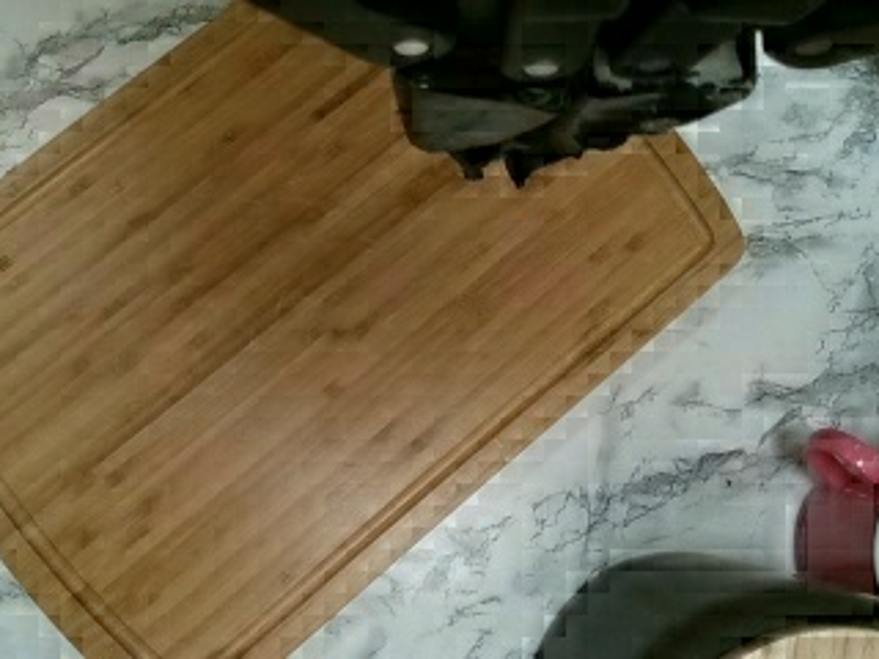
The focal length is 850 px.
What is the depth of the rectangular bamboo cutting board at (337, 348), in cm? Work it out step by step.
Real size ≈ 29.2 cm
Opposite edges: (119, 94), (464, 496)
Apparent size = √((464 − 119)² + (496 − 94)²) = 530 px
Distance from the camera = focal length × real size ÷ apparent size = 850 × 29.2 ÷ 530 = 46.8 cm
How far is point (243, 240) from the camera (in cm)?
46.2
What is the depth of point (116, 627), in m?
0.431
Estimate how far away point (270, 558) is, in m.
0.435
